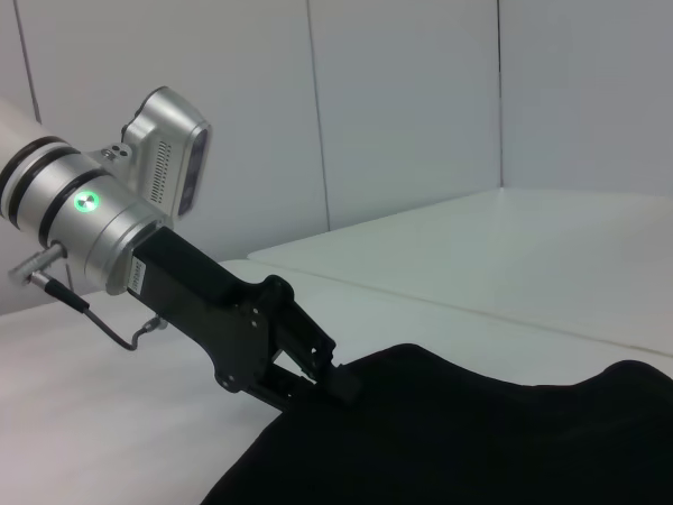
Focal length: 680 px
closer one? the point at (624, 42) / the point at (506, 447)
The point at (506, 447).

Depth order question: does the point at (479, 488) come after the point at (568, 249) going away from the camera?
No.

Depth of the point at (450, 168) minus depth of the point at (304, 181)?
17.2cm.

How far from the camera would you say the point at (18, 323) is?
74.0cm.

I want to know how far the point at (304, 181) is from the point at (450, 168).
30.8cm.

